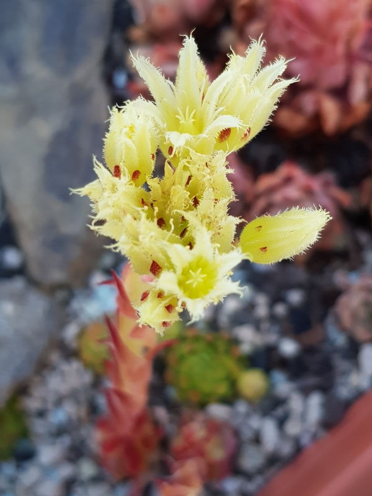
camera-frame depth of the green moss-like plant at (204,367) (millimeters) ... 187
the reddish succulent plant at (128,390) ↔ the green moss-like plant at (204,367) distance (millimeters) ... 38
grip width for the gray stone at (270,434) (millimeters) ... 6
